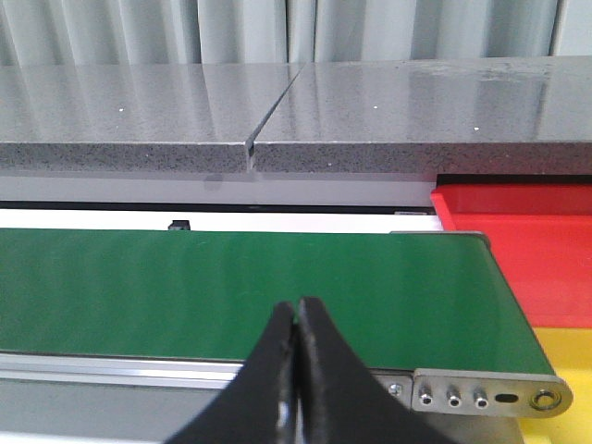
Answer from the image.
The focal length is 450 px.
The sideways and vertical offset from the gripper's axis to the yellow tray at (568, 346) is 194 mm to the right and 137 mm down.
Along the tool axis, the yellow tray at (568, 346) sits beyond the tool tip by 180 mm.
